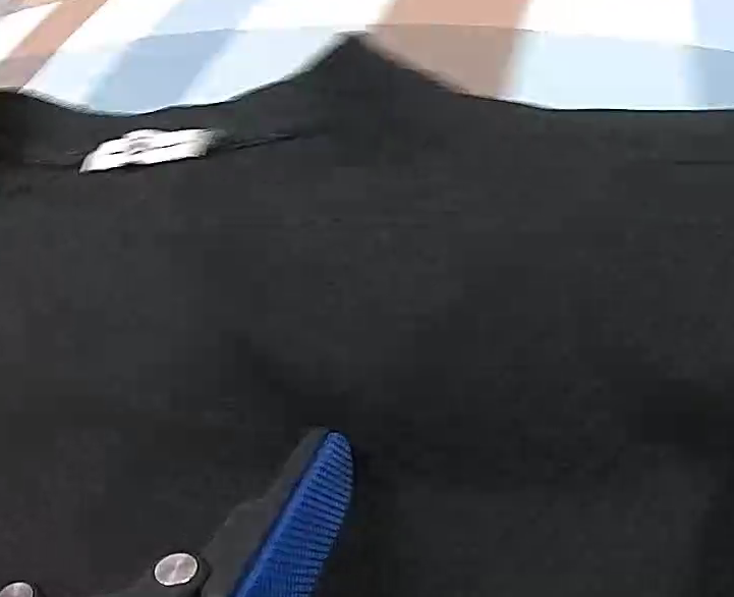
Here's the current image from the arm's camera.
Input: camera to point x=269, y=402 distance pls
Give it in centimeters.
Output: I'd estimate 15.4 cm.
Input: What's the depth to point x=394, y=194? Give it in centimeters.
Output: About 18.6 cm.
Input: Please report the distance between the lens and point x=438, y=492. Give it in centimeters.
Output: Around 13.2 cm.
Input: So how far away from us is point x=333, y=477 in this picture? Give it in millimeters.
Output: Roughly 117 mm.
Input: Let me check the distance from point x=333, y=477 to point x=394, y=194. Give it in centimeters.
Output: Estimated: 9.6 cm.
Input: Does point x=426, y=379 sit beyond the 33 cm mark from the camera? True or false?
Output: False.
